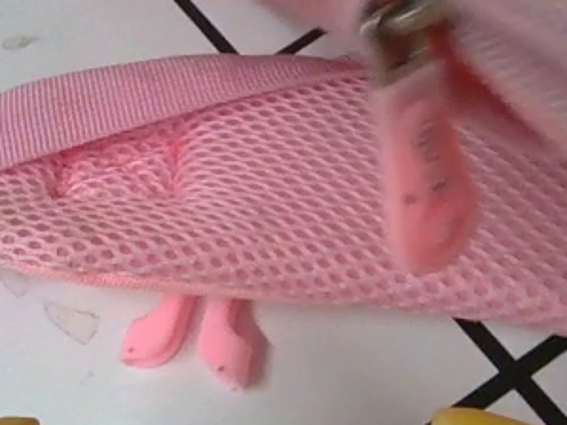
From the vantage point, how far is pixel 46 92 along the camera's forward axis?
164mm

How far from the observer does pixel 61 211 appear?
155 millimetres

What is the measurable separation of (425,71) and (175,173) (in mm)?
84

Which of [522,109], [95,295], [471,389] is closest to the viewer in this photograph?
[522,109]

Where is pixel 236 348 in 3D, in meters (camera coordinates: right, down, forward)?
(-0.010, 0.028, 0.158)

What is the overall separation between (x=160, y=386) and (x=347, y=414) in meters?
0.040

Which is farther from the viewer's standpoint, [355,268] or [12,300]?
[12,300]

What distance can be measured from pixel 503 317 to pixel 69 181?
93 mm

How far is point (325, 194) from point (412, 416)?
0.151 feet

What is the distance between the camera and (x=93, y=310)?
0.563 feet

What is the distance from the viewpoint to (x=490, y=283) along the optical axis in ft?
0.480

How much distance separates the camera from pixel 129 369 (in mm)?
163

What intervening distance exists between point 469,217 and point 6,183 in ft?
0.328

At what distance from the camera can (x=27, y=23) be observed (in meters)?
0.226

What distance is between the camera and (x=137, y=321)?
0.164 metres

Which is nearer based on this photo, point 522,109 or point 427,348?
point 522,109

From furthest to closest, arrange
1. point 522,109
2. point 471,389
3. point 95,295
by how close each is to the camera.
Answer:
1. point 95,295
2. point 471,389
3. point 522,109

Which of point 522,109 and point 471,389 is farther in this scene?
point 471,389

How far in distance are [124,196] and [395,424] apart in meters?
0.072

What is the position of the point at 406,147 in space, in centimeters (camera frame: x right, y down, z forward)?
(1.5, -0.8, 9.1)

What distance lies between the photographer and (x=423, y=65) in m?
0.088

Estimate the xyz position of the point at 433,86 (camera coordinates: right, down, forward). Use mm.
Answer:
(17, -15, 89)

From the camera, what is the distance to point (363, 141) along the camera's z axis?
0.159 metres
